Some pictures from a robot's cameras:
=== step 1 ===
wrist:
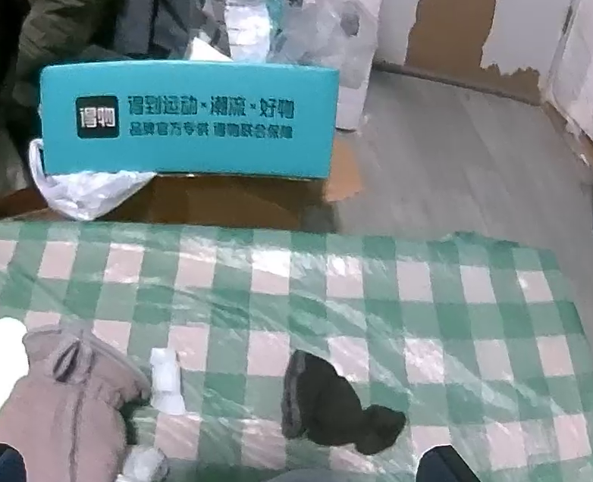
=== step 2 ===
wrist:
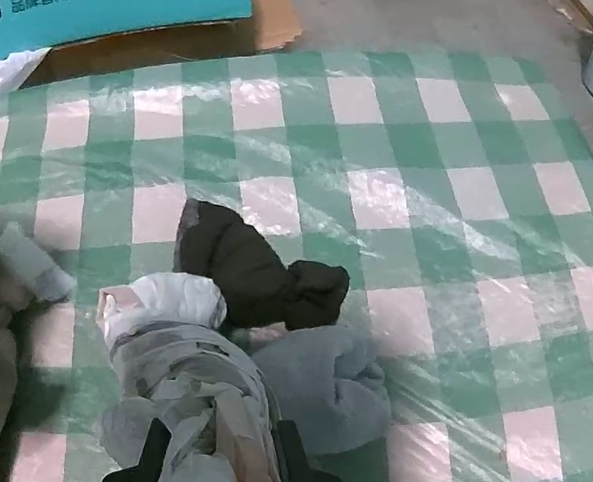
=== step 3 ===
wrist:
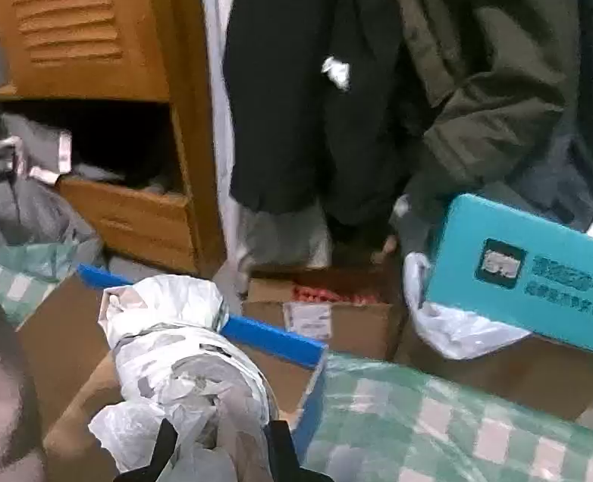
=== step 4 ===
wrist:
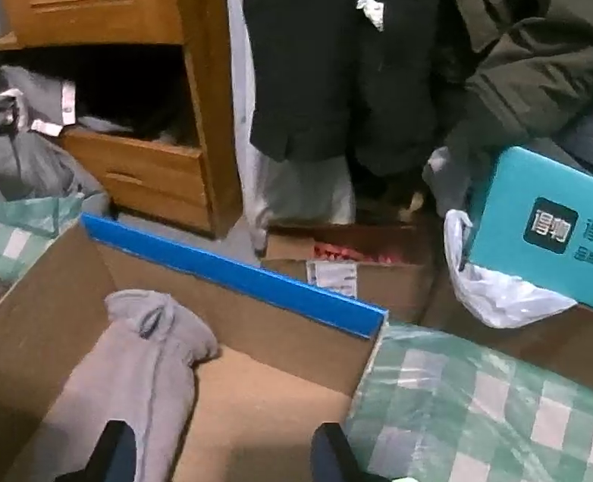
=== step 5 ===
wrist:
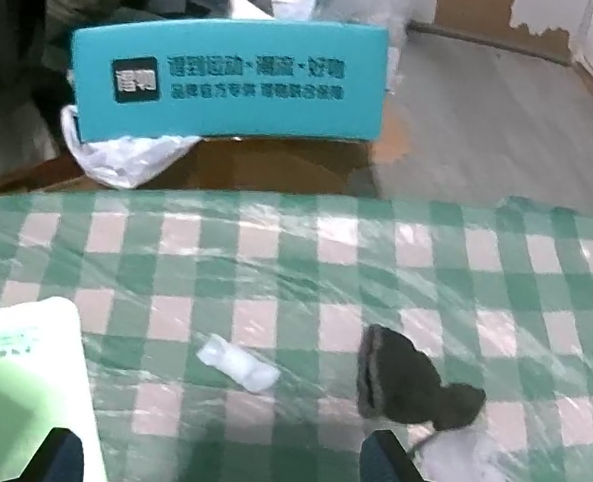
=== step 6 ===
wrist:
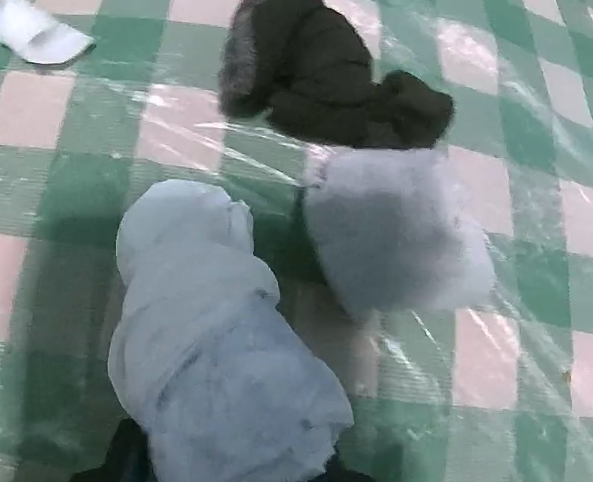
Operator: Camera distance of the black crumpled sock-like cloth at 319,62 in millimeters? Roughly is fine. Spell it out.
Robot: one hundred forty-two millimetres
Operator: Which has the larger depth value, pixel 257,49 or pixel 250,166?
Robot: pixel 250,166
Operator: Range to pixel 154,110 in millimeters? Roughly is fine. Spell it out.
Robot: one hundred sixty-one millimetres
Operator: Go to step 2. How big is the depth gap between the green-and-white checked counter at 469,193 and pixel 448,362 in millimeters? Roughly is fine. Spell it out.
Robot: forty-five millimetres
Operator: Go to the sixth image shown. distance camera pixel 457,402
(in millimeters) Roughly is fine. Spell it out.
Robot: one hundred fifty-one millimetres
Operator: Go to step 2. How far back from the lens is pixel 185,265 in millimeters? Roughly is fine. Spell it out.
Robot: two hundred millimetres
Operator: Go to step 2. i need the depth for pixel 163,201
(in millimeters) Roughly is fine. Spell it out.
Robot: two hundred fifty-two millimetres
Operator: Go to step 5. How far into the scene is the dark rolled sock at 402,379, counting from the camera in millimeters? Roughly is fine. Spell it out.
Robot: two hundred sixty-eight millimetres
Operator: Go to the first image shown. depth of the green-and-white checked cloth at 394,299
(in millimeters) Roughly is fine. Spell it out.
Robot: three hundred seventy-four millimetres
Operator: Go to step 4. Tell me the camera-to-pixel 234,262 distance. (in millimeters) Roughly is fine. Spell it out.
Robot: two hundred seventy-four millimetres
